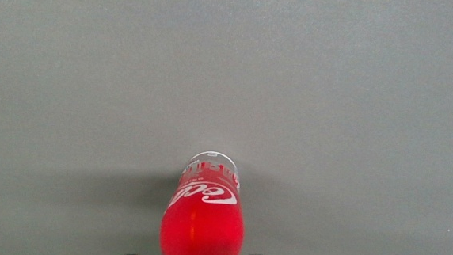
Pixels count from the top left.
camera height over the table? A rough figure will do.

It's 27 centimeters up.

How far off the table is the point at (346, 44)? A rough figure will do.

Its height is 0 centimeters.

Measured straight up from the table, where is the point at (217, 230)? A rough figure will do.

It's 14 centimeters up.

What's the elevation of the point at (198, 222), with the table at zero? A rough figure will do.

Its height is 14 centimeters.

